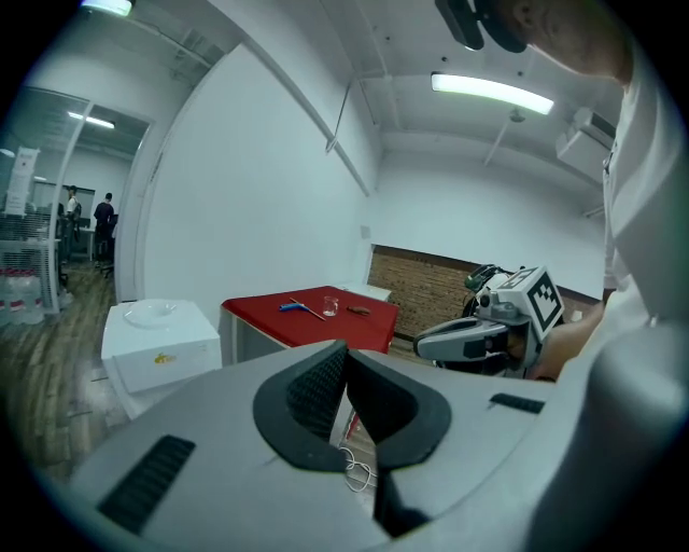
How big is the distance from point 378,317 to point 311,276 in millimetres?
740

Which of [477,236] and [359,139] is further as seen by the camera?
[477,236]

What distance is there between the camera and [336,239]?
181.6 cm

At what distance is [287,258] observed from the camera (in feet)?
3.845

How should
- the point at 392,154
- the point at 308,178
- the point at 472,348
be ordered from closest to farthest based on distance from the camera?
the point at 472,348
the point at 308,178
the point at 392,154

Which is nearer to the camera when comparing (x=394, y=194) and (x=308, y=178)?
(x=308, y=178)

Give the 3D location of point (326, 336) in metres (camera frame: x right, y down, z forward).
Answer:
(-0.081, 0.285, 0.682)

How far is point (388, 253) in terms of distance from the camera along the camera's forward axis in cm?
266.7

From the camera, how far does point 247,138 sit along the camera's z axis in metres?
0.636

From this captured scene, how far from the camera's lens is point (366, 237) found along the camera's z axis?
2.572 m

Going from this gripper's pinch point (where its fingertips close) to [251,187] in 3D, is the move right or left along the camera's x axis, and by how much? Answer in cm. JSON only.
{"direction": "left", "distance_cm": 52.7}

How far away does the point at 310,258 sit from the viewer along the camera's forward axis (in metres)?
1.429

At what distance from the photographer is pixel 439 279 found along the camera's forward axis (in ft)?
7.673

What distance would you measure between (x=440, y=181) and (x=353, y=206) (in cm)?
157.0

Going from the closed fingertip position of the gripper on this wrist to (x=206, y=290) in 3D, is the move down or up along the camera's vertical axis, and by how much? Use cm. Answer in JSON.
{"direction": "down", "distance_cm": 3.8}

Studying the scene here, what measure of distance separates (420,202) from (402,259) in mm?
977

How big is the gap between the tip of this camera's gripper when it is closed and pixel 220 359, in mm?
466

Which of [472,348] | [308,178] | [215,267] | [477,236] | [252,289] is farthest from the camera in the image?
[477,236]

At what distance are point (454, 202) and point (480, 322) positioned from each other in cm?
277.1

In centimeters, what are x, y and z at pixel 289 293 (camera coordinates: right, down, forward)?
(-42.8, 16.5, 119.3)

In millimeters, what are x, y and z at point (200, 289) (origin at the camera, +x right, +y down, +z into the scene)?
(-699, 84, 630)

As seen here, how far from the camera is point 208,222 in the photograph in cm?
60.7

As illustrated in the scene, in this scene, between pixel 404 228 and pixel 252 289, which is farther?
pixel 404 228

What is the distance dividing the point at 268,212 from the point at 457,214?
2568 mm

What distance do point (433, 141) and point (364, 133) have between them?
122.3cm

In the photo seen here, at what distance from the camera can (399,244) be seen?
2.479 m

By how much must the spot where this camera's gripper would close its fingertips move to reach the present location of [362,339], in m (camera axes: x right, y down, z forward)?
(0.072, 0.261, 0.616)
